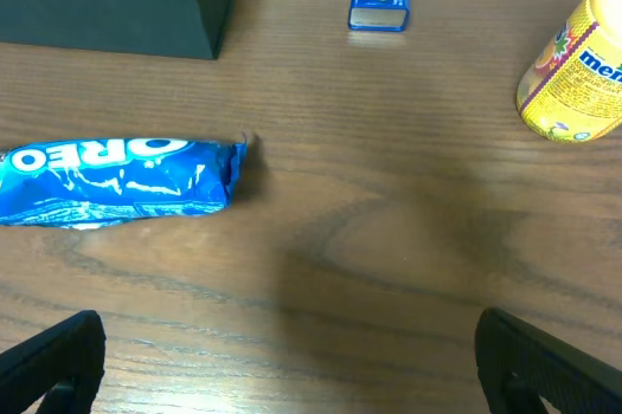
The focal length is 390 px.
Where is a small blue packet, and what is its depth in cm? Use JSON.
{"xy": [378, 13], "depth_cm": 25.2}
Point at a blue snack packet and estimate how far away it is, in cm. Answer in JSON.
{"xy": [87, 183], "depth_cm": 18.3}
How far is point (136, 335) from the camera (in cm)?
19.6
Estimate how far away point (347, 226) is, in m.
0.213
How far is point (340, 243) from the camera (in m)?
0.210
